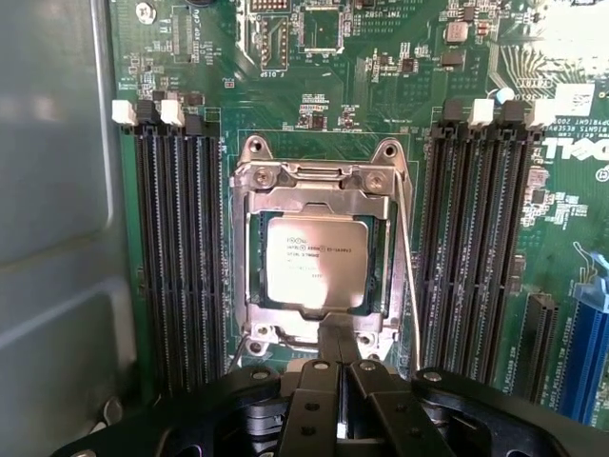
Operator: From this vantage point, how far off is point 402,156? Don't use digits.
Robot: Fifteen centimetres
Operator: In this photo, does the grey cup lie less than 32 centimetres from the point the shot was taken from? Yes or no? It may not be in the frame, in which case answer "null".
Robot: null
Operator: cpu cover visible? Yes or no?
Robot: Yes
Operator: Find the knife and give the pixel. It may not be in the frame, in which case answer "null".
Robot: null
